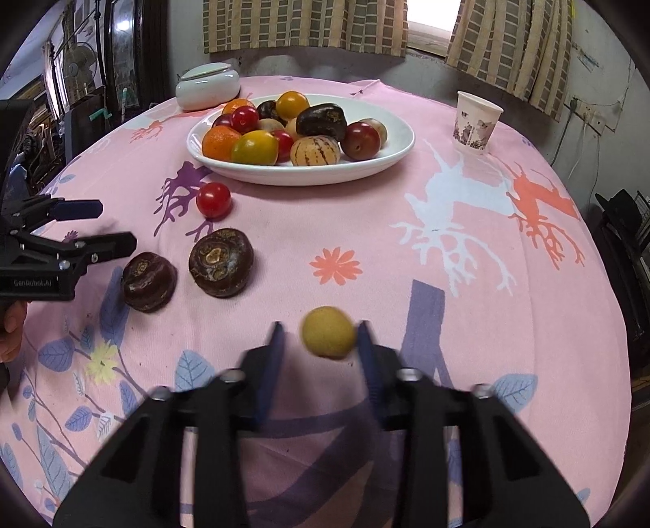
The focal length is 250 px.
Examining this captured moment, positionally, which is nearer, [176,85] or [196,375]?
[196,375]

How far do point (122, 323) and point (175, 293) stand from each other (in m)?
0.05

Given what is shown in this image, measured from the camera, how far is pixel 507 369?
11.2 cm

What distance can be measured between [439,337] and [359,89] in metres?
0.52

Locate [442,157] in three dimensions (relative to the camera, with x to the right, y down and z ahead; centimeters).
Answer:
(14.9, -13.3, 26.4)

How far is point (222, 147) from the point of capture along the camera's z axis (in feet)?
0.64

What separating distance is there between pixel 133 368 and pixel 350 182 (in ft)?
0.73

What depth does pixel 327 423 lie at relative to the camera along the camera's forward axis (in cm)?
10.2

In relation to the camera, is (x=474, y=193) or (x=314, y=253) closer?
(x=314, y=253)

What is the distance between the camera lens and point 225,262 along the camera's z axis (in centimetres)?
13.5

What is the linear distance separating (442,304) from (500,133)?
478mm

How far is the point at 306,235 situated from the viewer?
176 millimetres

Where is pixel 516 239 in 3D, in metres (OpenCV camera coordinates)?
(0.177, -0.023, 0.175)

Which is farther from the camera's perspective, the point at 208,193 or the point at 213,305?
the point at 208,193

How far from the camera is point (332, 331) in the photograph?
11.3 centimetres

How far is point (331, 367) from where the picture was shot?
12.0 centimetres

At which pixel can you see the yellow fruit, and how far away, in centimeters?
[328, 332], 11.3 centimeters

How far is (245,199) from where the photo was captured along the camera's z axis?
0.646ft
